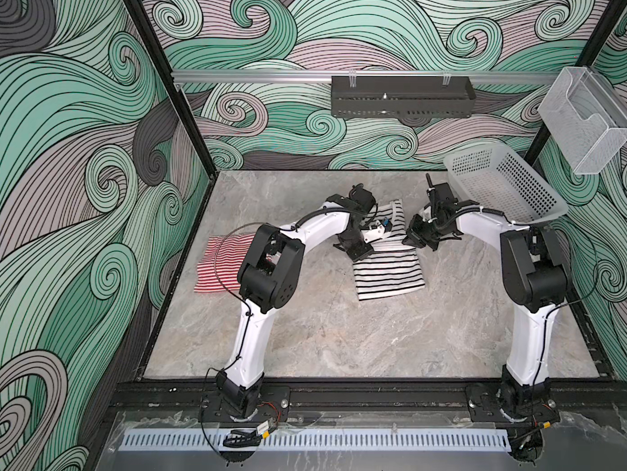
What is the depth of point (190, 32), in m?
0.89
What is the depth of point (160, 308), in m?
0.95
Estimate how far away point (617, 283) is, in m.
0.84
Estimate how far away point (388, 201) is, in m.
1.13
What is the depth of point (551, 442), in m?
0.70
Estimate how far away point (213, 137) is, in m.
1.16
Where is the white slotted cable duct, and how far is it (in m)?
(199, 441), 0.708 m
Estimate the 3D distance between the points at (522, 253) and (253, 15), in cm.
84.3
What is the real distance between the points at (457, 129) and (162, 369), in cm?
111.3
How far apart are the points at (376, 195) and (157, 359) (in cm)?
78.5
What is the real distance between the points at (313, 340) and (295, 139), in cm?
67.2
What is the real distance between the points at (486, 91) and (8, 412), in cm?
129.9
